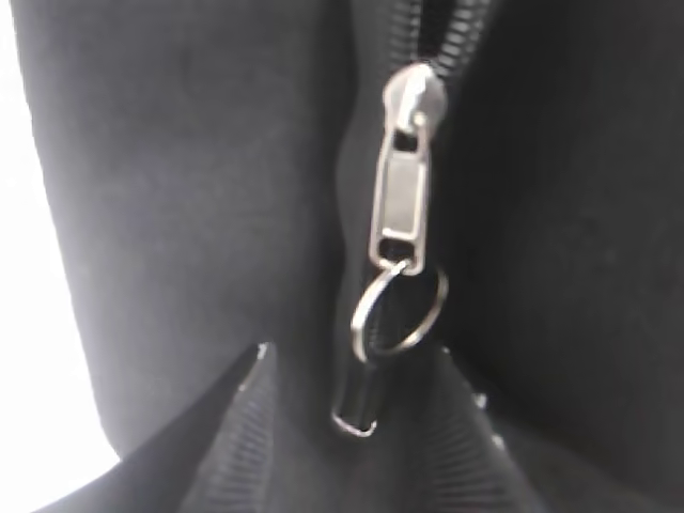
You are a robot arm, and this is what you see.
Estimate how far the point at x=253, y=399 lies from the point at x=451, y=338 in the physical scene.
40 mm
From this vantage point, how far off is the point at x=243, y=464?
89 mm
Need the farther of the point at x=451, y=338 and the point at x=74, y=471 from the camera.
the point at x=74, y=471
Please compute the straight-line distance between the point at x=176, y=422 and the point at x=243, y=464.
15 mm
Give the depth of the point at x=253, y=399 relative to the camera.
96 mm
